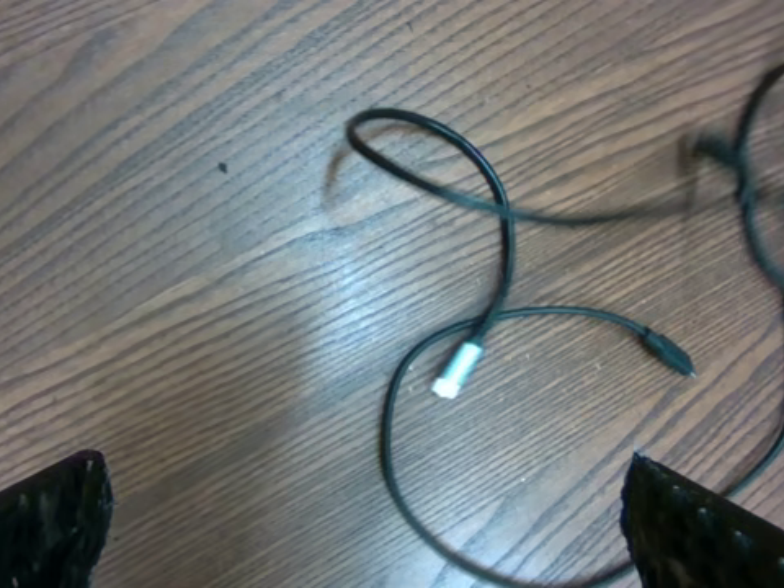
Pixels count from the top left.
[request] Question for the scene: gripper goes 0.3 m ahead in its facing direction — is the metal-tipped plug at [446, 386] still beyond it? Return a boolean.
[reply] False
[request] How far ahead of the fingertips is the small plug at [660, 345], measured along the gripper's pointing direction, in m? Roughly is fine. Tell me briefly.
[reply] The small plug at [660, 345]: 0.17 m.
[request] What lateral offset separates the metal-tipped plug at [446, 386] from the gripper's fingertips, in m? Roughly is fine. Tell me briefly.
[reply] 0.04 m to the right, approximately.
[request] Which side of the fingers is the small plug at [660, 345] on, and how far over, in m? Roughly is fine. Tell me briefly.
[reply] 0.15 m to the right or so.
